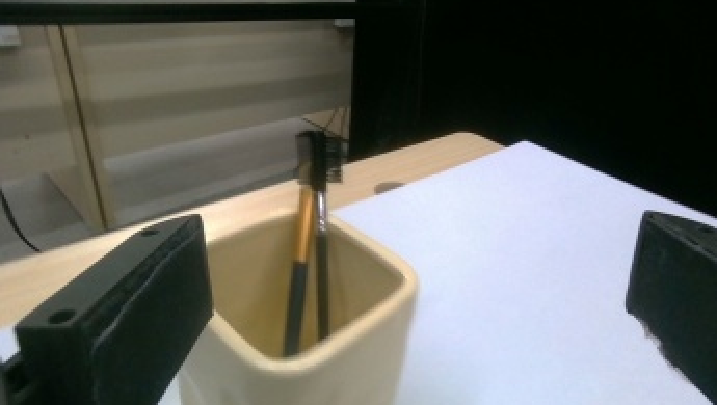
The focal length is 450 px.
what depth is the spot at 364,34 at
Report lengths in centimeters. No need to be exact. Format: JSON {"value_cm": 131}
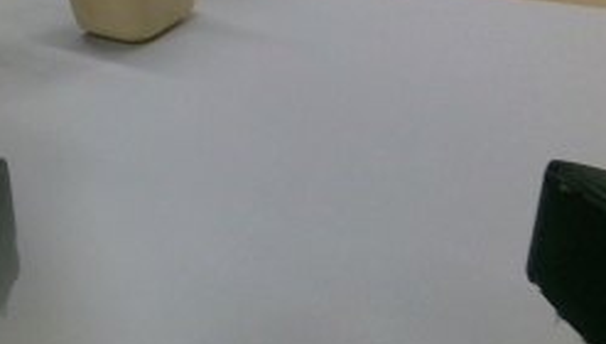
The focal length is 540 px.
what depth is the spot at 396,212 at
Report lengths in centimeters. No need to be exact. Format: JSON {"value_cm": 24}
